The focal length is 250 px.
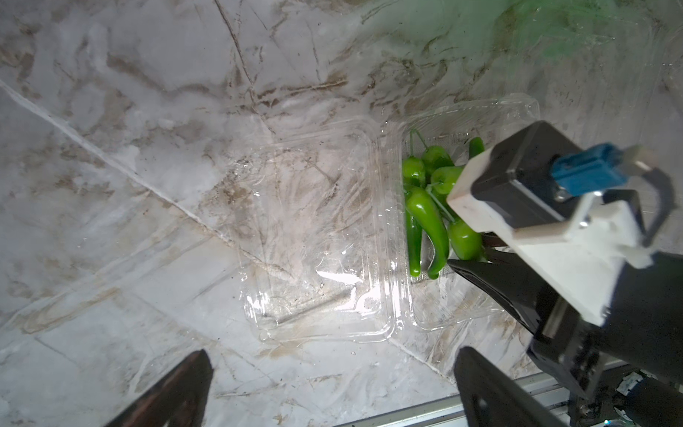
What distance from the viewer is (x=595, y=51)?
278 mm

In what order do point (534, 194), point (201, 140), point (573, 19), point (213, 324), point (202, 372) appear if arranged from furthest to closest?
point (573, 19)
point (213, 324)
point (201, 140)
point (534, 194)
point (202, 372)

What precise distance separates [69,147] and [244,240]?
140mm

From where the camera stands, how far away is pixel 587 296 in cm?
12.6

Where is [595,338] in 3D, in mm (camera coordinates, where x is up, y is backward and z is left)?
(-62, -134, -134)

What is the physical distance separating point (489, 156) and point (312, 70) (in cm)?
15.6

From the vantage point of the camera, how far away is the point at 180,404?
0.238 feet

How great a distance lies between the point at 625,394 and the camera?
35.8cm

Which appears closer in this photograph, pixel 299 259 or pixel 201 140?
pixel 201 140

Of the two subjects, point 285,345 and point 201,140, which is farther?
point 285,345

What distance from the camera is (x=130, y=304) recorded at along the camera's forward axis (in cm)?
20.3

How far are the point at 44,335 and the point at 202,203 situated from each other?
0.523ft

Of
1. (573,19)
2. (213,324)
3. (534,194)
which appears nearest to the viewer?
(534,194)

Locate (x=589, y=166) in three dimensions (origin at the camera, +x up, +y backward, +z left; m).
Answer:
(0.017, -0.102, -0.098)

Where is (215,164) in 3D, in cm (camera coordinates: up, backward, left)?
(3.7, -20.5, 10.6)

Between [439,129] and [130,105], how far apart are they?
263mm

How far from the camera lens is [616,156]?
0.098m

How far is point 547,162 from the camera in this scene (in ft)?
0.375

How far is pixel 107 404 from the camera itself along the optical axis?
0.209 meters

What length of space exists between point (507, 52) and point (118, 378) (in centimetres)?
45.9

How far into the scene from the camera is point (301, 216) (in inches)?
8.94

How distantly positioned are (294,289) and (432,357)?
177 millimetres

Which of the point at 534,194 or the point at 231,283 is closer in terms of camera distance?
the point at 534,194
